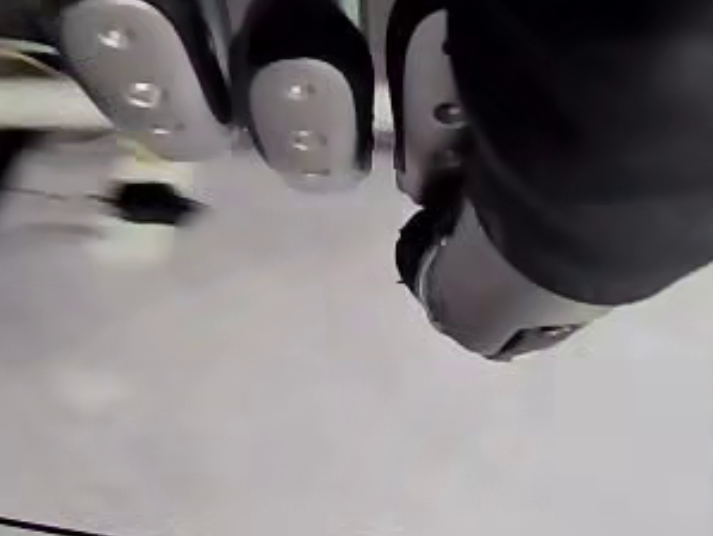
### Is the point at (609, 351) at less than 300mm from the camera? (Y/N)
N

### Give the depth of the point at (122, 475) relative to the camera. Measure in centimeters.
around 64.4cm

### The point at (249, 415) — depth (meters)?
around 0.640m

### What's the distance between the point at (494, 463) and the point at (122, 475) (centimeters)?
around 31.3cm

